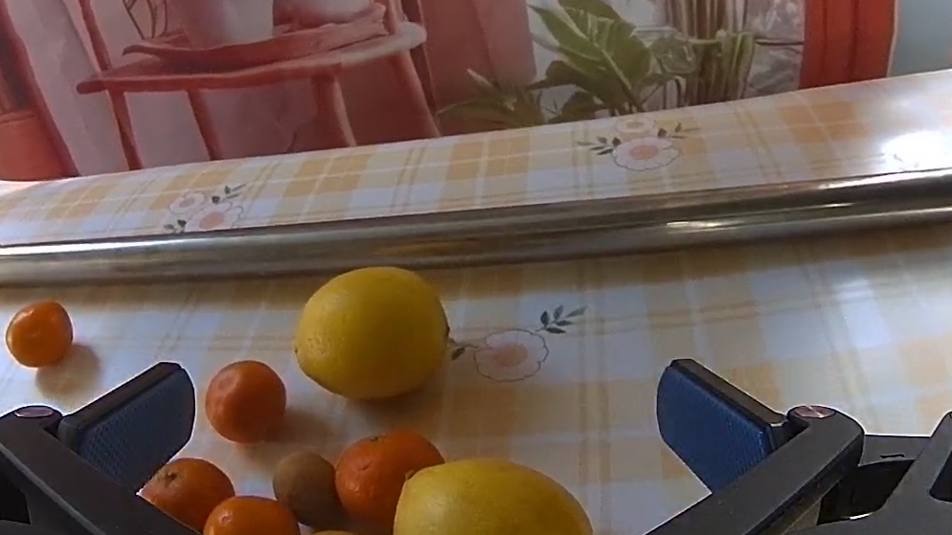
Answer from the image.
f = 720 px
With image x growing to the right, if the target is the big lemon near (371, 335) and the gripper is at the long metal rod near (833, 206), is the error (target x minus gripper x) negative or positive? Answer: negative
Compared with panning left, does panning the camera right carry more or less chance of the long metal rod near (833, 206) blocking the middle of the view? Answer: more
